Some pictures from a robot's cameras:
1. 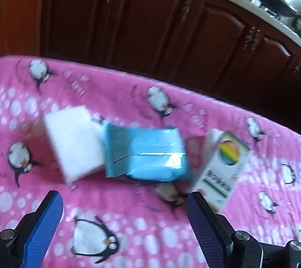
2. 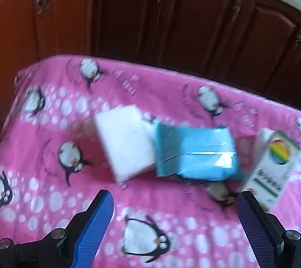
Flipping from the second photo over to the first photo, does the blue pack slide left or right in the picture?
left

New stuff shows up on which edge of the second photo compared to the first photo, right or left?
left

